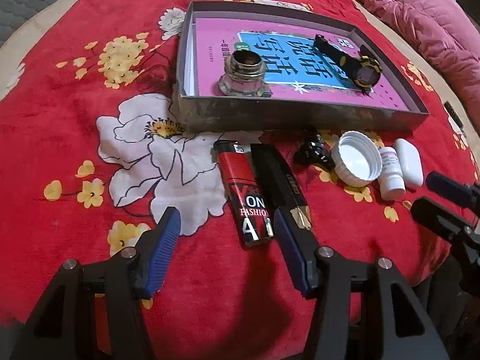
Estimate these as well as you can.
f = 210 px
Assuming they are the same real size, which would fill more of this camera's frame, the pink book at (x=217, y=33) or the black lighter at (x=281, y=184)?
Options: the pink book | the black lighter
the black lighter
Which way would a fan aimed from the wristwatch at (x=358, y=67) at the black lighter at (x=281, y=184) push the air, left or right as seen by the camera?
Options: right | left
left
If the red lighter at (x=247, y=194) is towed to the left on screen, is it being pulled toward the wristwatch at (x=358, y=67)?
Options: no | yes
no
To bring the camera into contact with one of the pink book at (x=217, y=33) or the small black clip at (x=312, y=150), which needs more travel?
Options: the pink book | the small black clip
the pink book
